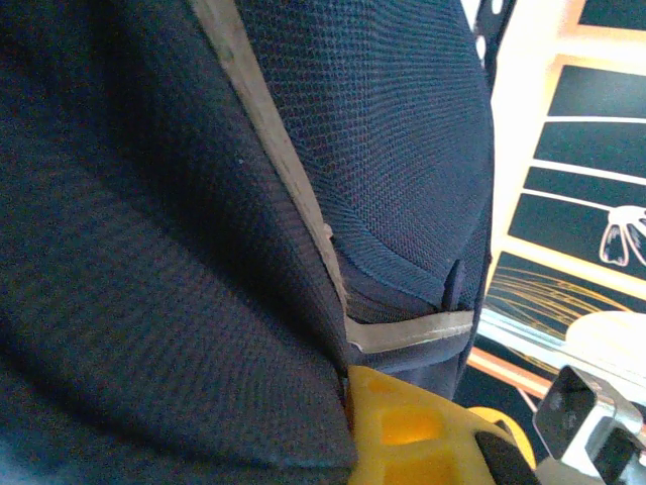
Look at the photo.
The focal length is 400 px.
| pixel column 496, row 460 distance from viewpoint | 6 centimeters. |
| depth reading for pixel column 533, row 213 | 62 centimeters. |
| pixel column 516, row 238 range from camera | 68 centimeters. |
| spatial distance pixel column 533, row 213 to pixel column 496, row 460 | 65 centimeters. |
| more remote of pixel column 487, row 440 and pixel column 620, row 259 | Pixel column 620, row 259. |
| distance from camera to pixel column 463, row 430 | 7 centimeters. |
